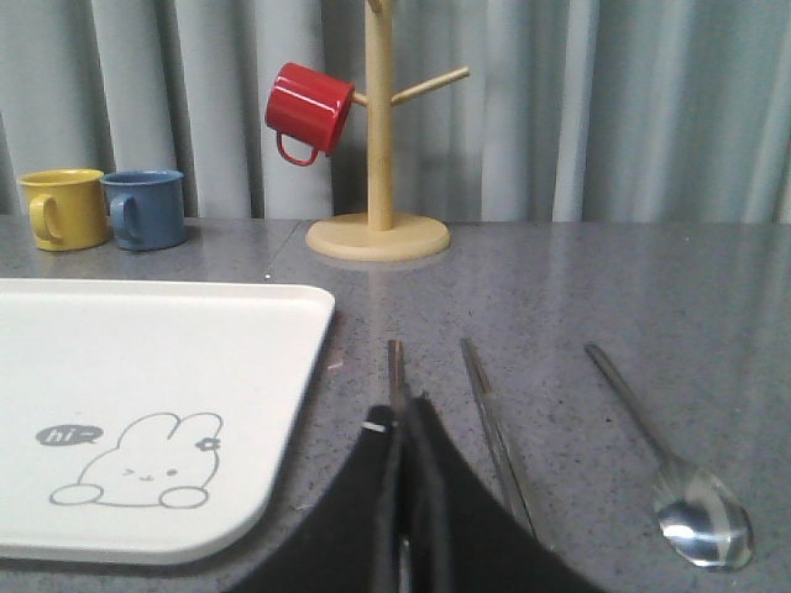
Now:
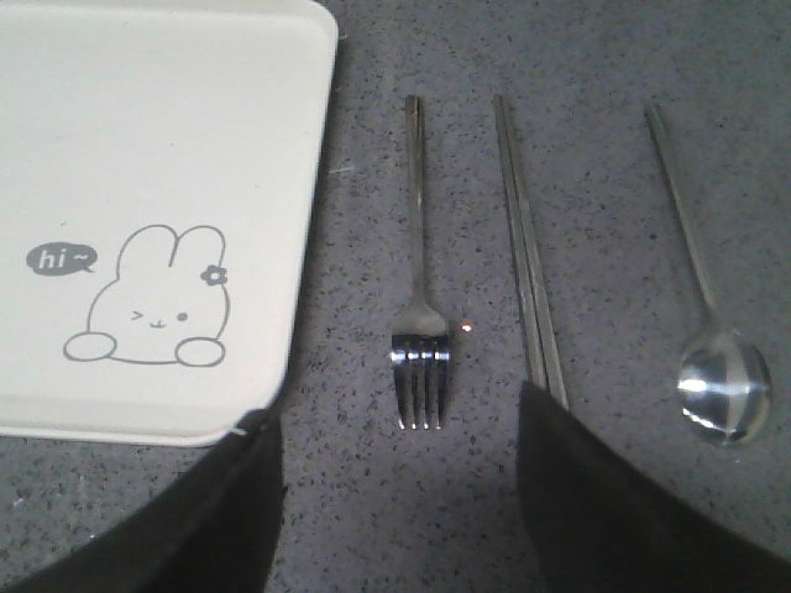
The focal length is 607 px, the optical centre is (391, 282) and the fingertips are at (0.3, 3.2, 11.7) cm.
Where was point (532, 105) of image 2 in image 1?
[491, 345]
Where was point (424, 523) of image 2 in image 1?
out of view
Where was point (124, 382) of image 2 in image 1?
[103, 520]
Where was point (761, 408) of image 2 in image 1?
[746, 537]
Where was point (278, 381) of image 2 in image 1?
[257, 513]
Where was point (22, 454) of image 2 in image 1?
out of view
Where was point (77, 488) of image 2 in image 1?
out of view
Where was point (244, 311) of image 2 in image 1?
[231, 467]
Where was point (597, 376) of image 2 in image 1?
[576, 515]
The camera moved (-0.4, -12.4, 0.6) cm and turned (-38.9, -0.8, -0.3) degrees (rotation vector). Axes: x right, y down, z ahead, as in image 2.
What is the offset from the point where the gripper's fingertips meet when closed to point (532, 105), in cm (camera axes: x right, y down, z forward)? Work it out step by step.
In image 1: (491, 345)
Lens distortion: small
Corrected for the turn = (491, 345) rotated by (38.9, 0.8, 0.3) degrees = (520, -112)
Disparity in y = -112 - 105 = -217 px
Pixels from centre = -112 - 282 = -394 px
Depth = (focal length · move down - pixels from centre · move ahead) / disparity = (607 · (-12.4) - (-394) · 0.6) / (-217) = (-7526.8 - (-236.4)) / (-217) = -7290.4 / (-217) = 33.6 cm
Right of the camera = (x - centre x) · depth / focal length = (532 - 391) · 33.6 / 607 = 7.8 cm
Down from the camera = (y - centre y) · depth / focal length = (105 - 282) · 33.6 / 607 = -9.8 cm
From the fingertips = (right, down, depth) - fingertips = (7.8, -9.8, 33.6) - (0.3, 3.2, 11.7) = (7.5, -13.0, 21.9) cm
Between the fingers? no
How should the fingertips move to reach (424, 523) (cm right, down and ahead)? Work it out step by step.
In image 1: out of view, so can't triangulate
Depth by eye ≈ 22.5 cm
Right of the camera = (x - centre x) · depth / focal length = (424 - 391) · 22.5 / 607 = 1.2 cm
Down from the camera = (y - centre y) · depth / focal length = (523 - 282) · 22.5 / 607 = 8.9 cm
From the fingertips = (right, down, depth) - fingertips = (1.2, 8.9, 22.5) - (0.3, 3.2, 11.7) = (0.9, 5.7, 10.8) cm
Between the fingers? no
